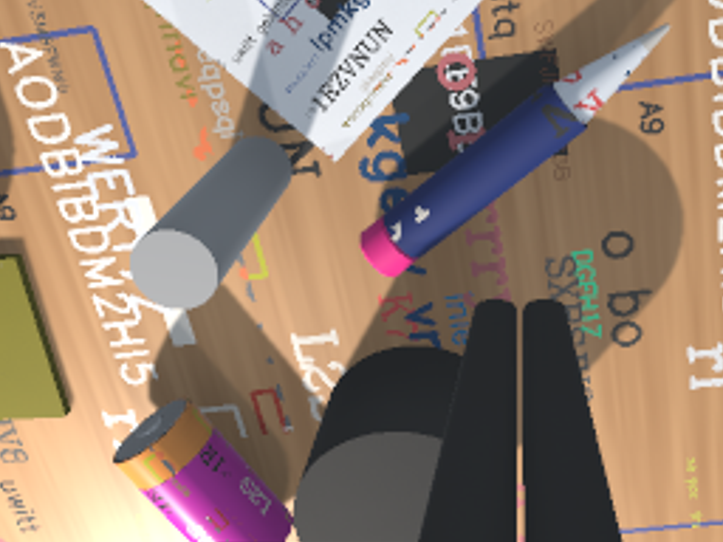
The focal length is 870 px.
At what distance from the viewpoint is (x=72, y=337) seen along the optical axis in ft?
0.877

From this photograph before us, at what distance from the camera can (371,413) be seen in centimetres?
22.4

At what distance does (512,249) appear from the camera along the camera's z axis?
0.232 metres

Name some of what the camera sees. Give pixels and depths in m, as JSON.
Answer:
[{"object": "cylinder", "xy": [210, 224], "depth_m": 0.182}, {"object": "marker", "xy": [498, 159], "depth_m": 0.207}, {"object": "battery", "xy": [201, 481], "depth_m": 0.254}]

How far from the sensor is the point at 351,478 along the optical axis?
0.729 ft

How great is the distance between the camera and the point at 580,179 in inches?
8.68

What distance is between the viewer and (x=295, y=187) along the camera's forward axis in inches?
9.25

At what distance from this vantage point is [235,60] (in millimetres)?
222
